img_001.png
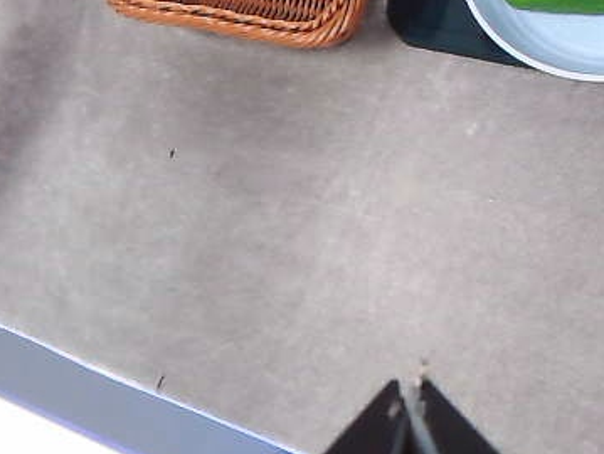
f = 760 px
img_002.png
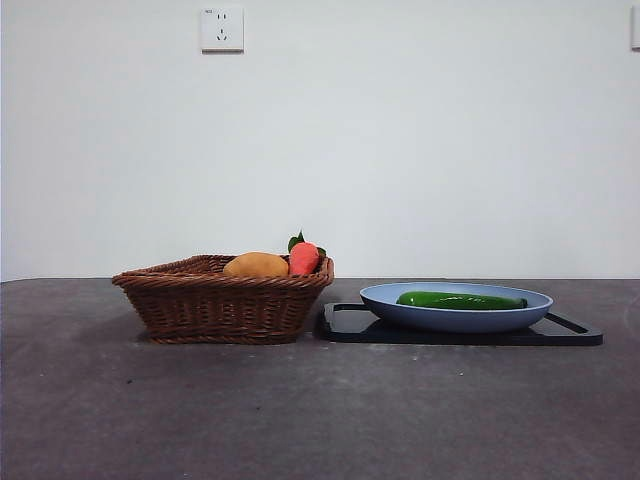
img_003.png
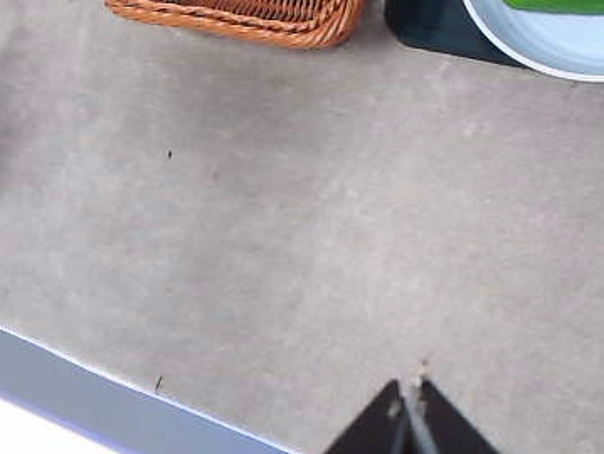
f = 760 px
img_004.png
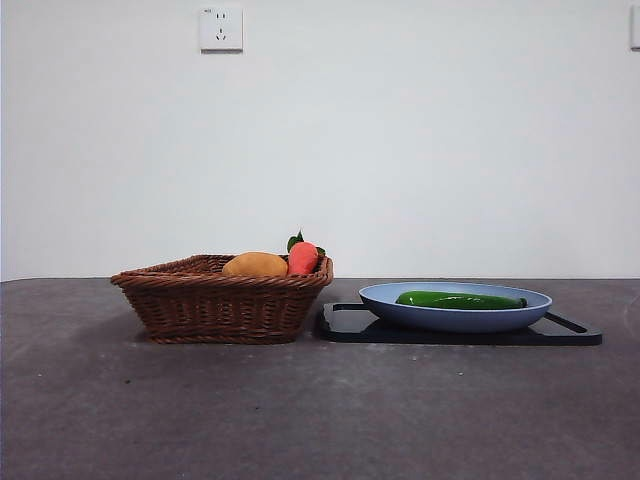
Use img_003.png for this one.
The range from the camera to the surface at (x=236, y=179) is 51.6 cm.
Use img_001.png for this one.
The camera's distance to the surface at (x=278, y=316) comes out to 47.2 cm.
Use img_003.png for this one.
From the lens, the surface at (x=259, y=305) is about 48.0 cm away.
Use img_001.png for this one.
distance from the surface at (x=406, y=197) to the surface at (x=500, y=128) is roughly 7.0 cm
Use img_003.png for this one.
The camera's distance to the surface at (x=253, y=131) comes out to 52.1 cm.
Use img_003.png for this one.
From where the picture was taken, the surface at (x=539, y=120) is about 43.1 cm away.
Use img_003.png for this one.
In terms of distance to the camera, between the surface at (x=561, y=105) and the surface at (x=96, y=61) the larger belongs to the surface at (x=96, y=61).
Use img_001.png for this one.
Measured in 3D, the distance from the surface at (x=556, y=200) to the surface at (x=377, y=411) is 32.9 cm.
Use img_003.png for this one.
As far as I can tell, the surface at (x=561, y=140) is 42.1 cm from the camera.
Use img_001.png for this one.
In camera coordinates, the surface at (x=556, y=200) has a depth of 41.2 cm.
